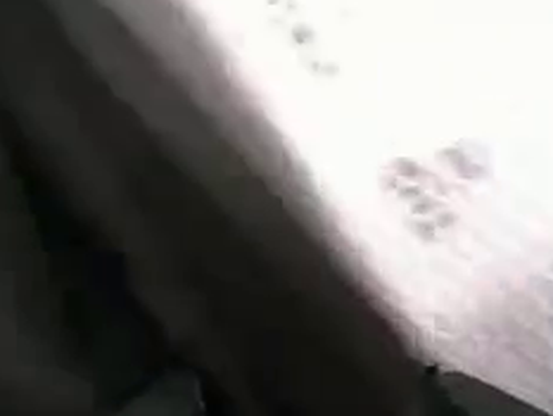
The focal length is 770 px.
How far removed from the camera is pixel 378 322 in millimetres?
109

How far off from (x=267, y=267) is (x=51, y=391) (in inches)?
1.52

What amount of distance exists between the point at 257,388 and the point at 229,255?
0.067 ft

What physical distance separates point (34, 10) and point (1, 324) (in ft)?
0.15

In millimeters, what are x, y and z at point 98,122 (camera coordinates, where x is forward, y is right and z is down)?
(113, -26, -12)

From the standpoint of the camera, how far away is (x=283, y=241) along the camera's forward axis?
110 millimetres

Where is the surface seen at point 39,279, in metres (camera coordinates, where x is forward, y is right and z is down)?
(0.116, -0.036, 0.011)

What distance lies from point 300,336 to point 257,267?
12 millimetres

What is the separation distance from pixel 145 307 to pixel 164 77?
0.03 meters

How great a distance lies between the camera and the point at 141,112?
0.11 m

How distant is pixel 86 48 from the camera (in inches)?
4.44

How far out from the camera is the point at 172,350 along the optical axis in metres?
0.11

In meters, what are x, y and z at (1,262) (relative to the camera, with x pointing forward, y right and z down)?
(0.115, -0.042, 0.008)

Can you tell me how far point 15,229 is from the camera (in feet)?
0.38

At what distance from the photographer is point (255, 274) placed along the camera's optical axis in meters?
0.11

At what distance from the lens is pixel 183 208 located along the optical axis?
0.11 metres

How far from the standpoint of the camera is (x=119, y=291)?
11.5cm

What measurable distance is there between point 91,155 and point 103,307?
0.02 metres
